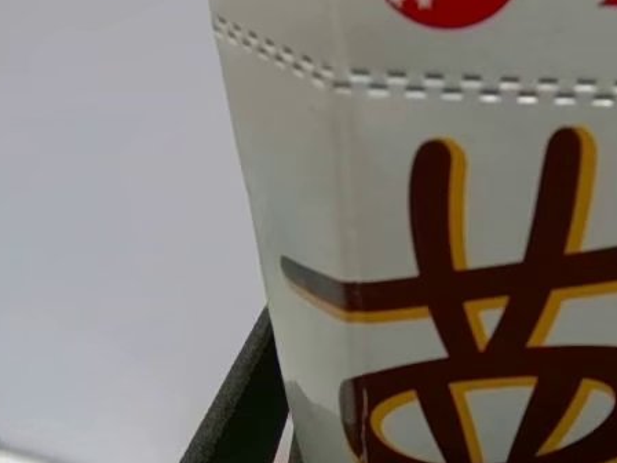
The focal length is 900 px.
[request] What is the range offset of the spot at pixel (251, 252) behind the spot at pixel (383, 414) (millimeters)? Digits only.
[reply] 377
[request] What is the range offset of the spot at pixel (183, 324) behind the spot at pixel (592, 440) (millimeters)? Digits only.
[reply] 426
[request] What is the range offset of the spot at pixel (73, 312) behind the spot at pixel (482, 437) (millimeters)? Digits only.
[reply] 465
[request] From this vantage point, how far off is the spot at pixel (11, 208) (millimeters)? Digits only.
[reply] 508
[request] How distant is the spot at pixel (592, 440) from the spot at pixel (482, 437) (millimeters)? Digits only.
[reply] 7
